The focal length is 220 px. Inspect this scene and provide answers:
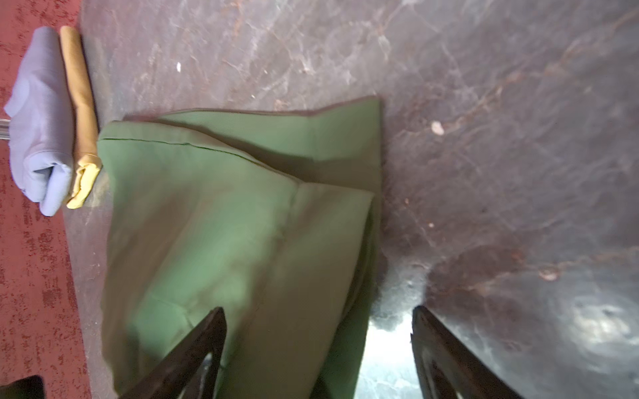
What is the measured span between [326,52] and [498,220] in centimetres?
11.2

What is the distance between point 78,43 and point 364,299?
1.880ft

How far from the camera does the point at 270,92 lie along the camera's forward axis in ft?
0.492

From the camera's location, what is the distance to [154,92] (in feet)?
0.804

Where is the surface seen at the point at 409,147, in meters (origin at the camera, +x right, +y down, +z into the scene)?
(0.043, -0.020, 0.104)

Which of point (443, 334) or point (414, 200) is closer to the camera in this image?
point (443, 334)

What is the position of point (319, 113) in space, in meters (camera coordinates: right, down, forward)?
(0.002, -0.043, 0.130)

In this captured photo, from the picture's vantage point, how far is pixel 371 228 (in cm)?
11.1

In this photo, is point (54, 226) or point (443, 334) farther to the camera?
point (54, 226)

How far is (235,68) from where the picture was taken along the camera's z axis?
0.168 m

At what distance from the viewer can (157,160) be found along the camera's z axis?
8.37 inches

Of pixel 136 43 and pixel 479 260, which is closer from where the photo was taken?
pixel 479 260

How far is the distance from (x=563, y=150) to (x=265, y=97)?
0.487ft

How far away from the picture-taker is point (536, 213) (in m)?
0.081

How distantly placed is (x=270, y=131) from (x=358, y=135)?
62 millimetres

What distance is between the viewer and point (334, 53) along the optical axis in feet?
0.401

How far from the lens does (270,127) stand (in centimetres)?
14.8

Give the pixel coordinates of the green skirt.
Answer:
(207, 207)
